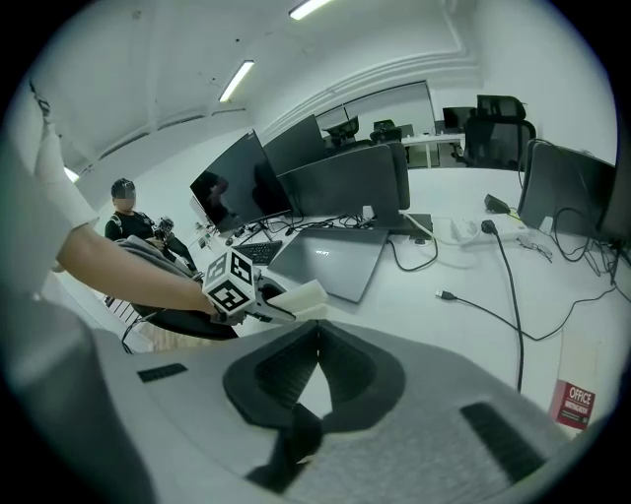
Operator: Say how far the surface at (203, 256) is from the surface at (443, 199).
a) 57 cm b) 95 cm c) 158 cm
Robot: c) 158 cm
Operator: Say how far the surface at (403, 167) is from the surface at (336, 261).
a) 37 cm b) 17 cm
Robot: a) 37 cm
Operator: Say how far the surface at (407, 285) is from the surface at (406, 210).
a) 203 cm b) 33 cm c) 61 cm d) 111 cm
Robot: b) 33 cm
Operator: Guess how far the surface at (203, 256) is from the lens.
a) 105 cm b) 51 cm
Robot: a) 105 cm
Operator: Tell me how far into the scene the surface at (251, 166) sits, measured from the camera.
a) 27 cm b) 54 cm c) 223 cm d) 110 cm
Robot: b) 54 cm
Operator: How far does the camera sit from the surface at (403, 167)?
a) 40 cm b) 14 cm c) 28 cm d) 20 cm
Robot: a) 40 cm
Operator: Depth to the surface at (336, 261), please.
a) 86 cm b) 357 cm c) 175 cm d) 42 cm
Robot: d) 42 cm
Operator: What depth would a depth sensor at the camera report for the surface at (443, 199)?
a) 48 cm b) 25 cm
Robot: a) 48 cm
